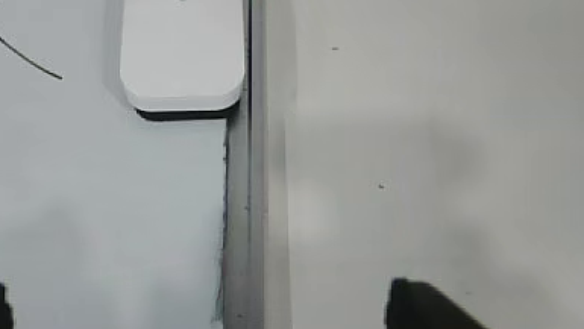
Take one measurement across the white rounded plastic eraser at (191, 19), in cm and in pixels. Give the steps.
True span ~ 6.3 cm
Opposite edges: (123, 19), (243, 19)
Span in pixels = 243 - 123 = 120 px
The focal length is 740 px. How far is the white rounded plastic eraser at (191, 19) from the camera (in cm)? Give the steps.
Depth = focal length * true span / span in pixels = 740 * 6.3 / 120 = 38.9 cm
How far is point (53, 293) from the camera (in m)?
0.326
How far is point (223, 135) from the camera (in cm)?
37.3
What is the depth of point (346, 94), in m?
0.395
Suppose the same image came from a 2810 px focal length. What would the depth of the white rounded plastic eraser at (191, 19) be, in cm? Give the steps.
Depth = focal length * true span / span in pixels = 2810 * 6.3 / 120 = 147.5 cm
